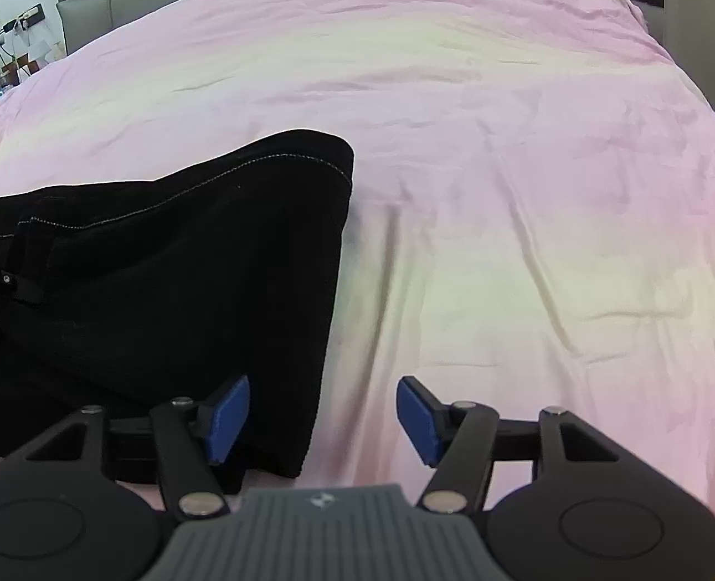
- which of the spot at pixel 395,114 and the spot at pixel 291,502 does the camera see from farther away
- the spot at pixel 395,114
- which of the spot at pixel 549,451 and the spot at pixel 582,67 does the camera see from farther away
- the spot at pixel 582,67
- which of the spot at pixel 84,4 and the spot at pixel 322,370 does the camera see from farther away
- the spot at pixel 84,4
